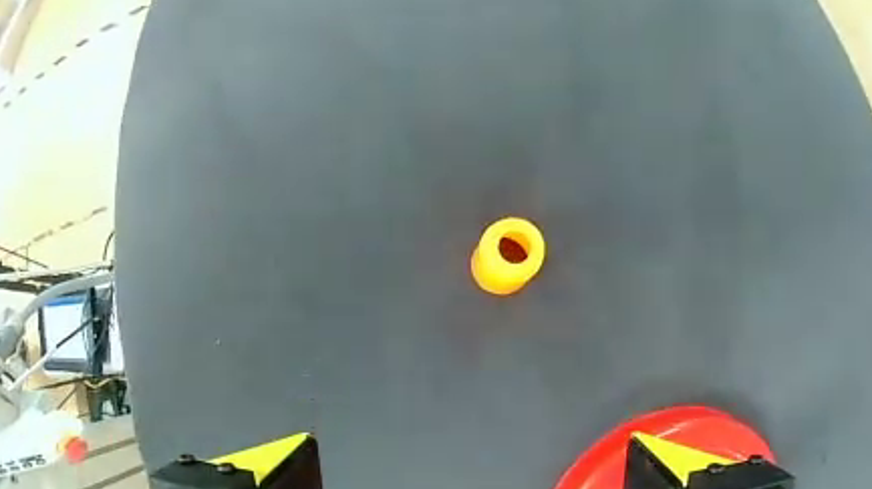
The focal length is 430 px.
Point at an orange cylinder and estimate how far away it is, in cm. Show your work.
Location: (508, 254)
Edge pixels: (483, 232), (529, 278)
Size in the image = √((529 − 483)² + (278 − 232)²) = 65 px
Real size ≈ 2.7 cm
Distance = focal length × real size / size in the image = 430 × 2.7 / 65 = 17.9 cm
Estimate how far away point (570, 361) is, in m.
0.23
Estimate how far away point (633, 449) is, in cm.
9.8
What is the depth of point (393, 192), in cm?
22.9
